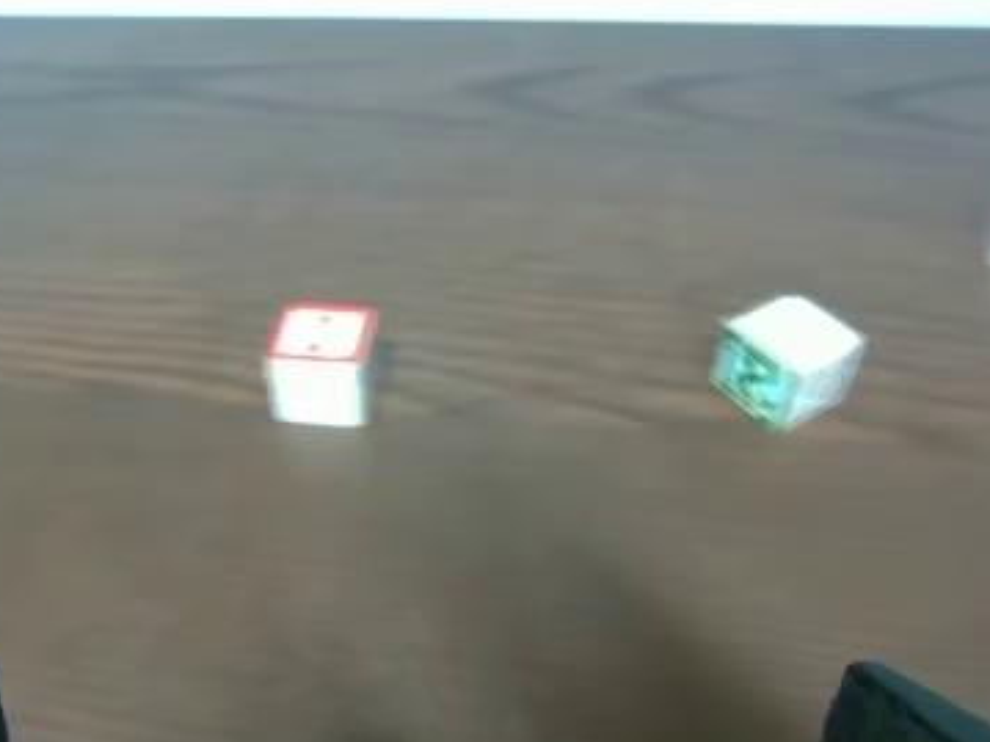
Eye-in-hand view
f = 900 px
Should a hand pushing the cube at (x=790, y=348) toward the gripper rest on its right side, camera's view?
yes
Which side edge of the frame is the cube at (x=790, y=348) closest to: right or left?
right
